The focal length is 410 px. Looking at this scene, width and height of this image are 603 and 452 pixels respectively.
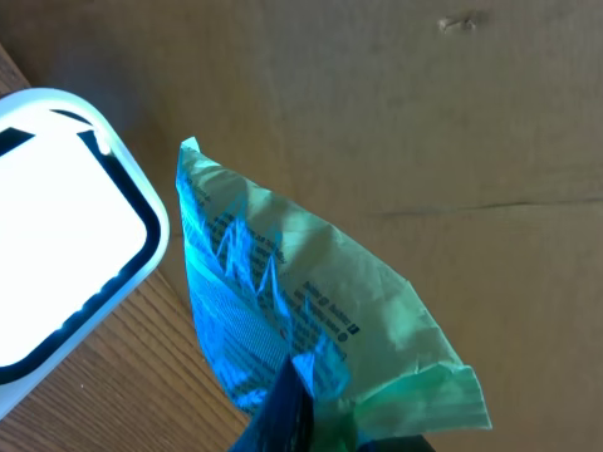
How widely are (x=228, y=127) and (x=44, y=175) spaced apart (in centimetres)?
11.0

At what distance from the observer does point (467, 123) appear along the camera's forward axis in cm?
19.7

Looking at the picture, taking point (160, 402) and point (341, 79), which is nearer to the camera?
point (341, 79)

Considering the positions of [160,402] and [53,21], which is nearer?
[53,21]

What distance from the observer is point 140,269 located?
0.591 ft

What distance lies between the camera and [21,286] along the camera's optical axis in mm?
149

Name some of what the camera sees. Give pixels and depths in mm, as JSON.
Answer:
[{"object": "brown cardboard wall", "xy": [537, 126], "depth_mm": 188}, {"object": "white scanner", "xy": [35, 251], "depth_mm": 151}, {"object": "green packet", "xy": [309, 313], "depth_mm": 80}]

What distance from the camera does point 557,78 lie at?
0.568ft

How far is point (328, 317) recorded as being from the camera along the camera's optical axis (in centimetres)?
7.8

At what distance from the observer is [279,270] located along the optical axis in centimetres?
8.6

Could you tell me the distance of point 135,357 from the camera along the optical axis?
276 mm

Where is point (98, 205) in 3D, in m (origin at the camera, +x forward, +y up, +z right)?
(0.165, 0.008, -0.079)

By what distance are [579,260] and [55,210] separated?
10.36 inches

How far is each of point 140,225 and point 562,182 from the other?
206 millimetres

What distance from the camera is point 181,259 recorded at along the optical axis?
12.17 inches

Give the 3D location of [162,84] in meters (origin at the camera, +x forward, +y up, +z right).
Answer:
(0.235, 0.080, -0.078)

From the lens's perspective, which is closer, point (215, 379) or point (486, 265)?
point (486, 265)

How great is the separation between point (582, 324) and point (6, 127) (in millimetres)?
318
